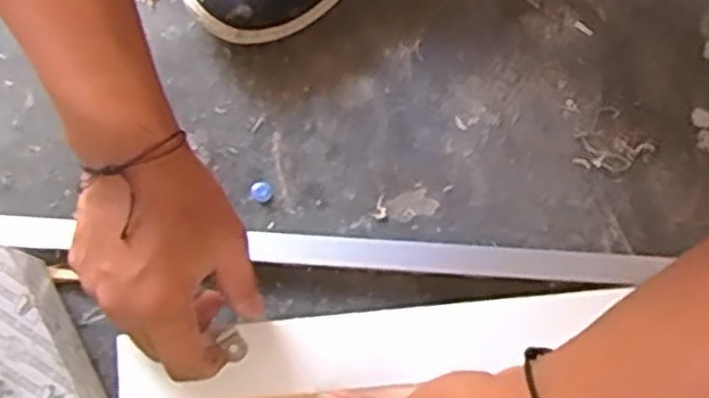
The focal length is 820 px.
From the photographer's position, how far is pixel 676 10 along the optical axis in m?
0.573

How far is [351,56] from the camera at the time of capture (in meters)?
0.537

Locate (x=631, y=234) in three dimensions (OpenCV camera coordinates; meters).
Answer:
(0.169, 0.022, 0.530)

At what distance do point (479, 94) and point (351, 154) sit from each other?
0.308 ft

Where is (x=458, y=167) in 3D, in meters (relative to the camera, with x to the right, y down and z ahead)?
(0.064, -0.020, 0.529)

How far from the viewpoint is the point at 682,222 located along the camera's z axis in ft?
1.748

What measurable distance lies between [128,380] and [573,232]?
0.286m

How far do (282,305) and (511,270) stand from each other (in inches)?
5.51

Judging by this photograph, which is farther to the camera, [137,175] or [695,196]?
[695,196]

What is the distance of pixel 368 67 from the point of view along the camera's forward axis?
0.537 metres

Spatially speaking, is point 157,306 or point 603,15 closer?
point 157,306

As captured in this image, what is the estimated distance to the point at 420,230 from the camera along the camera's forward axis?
515 mm

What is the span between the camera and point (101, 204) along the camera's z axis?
0.396m

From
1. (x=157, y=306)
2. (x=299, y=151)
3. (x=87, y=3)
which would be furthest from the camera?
(x=299, y=151)

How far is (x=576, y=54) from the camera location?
0.557 m

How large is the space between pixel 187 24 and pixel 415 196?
0.615 ft

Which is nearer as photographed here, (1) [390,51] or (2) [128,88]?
(2) [128,88]

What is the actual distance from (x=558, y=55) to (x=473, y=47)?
0.183ft

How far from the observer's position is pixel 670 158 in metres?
0.544

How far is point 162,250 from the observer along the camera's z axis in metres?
0.381

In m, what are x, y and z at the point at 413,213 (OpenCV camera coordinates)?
(0.036, 0.009, 0.519)

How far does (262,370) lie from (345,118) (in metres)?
0.170

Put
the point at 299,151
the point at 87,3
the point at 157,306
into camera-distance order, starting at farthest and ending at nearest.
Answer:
1. the point at 299,151
2. the point at 157,306
3. the point at 87,3
